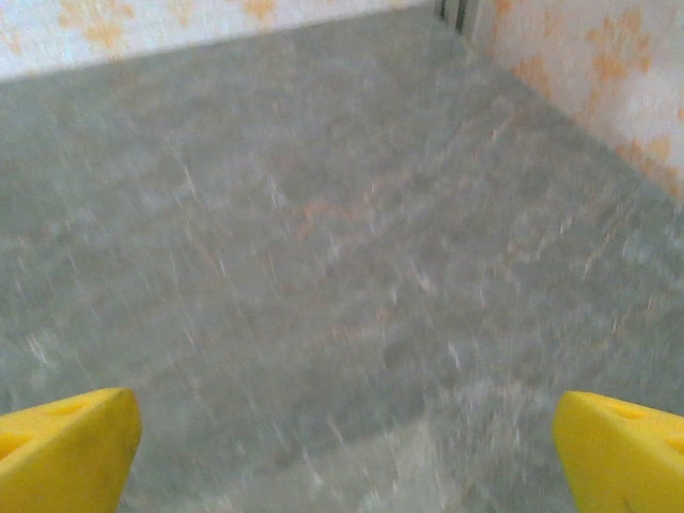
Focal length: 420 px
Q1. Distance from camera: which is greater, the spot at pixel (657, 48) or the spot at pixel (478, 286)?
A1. the spot at pixel (657, 48)

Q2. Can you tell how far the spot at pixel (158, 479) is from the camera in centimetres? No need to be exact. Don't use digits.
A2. sixteen centimetres

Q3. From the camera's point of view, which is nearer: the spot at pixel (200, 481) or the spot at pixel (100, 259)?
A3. the spot at pixel (200, 481)

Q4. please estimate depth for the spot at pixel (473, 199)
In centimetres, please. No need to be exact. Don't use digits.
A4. twenty-five centimetres

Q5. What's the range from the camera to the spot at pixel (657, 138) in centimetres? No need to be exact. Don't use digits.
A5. thirty centimetres

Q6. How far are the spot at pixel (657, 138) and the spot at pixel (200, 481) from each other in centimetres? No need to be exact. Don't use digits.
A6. thirty-five centimetres

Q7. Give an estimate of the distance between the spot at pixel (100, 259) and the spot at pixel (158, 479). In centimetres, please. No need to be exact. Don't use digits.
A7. thirteen centimetres

